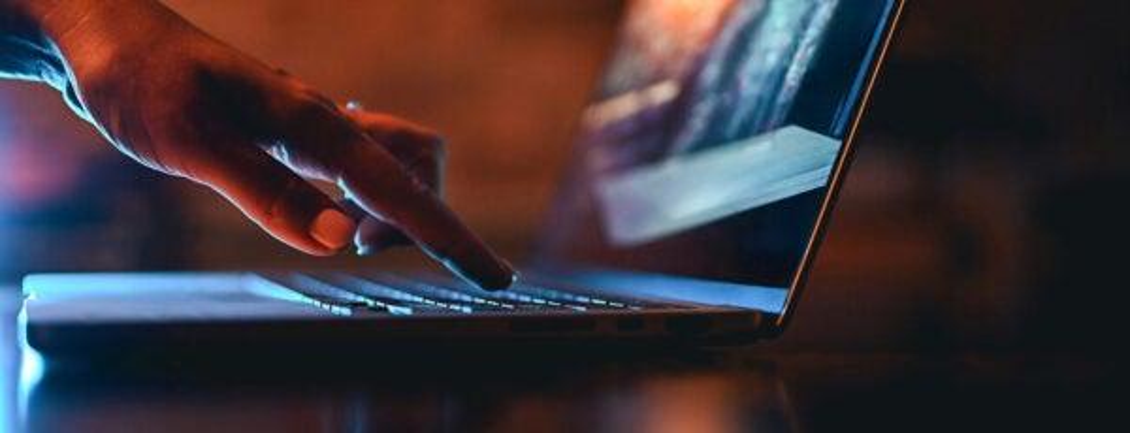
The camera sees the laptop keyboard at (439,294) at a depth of 614 millimeters.
